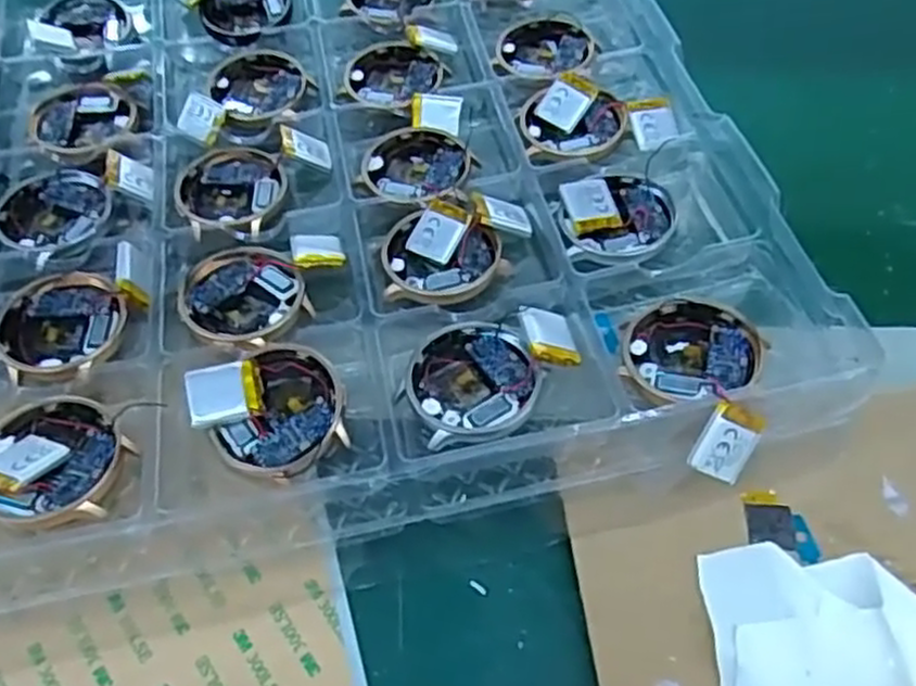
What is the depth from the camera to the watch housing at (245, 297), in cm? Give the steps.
Edges: (177, 306), (313, 306)
True span across the view ≈ 5.0 cm
Span in pixels = 313 - 177 = 136 px
Focal length ≈ 800 px
Depth = focal length · true span / span in pixels = 800 · 5.0 / 136 = 29.4 cm
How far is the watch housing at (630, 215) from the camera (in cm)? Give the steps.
Edges: (554, 216), (676, 216)
True span across the view ≈ 4.6 cm
Span in pixels = 676 - 554 = 122 px
Depth = focal length · true span / span in pixels = 800 · 4.6 / 122 = 30.2 cm
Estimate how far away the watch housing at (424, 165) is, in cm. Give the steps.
Edges: (361, 164), (473, 164)
True span across the view ≈ 4.6 cm
Span in pixels = 473 - 361 = 112 px
Depth = focal length · true span / span in pixels = 800 · 4.6 / 112 = 32.9 cm
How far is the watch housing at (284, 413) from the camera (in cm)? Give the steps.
Edges: (207, 431), (347, 431)
True span across the view ≈ 4.5 cm
Span in pixels = 347 - 207 = 140 px
Depth = focal length · true span / span in pixels = 800 · 4.5 / 140 = 25.7 cm
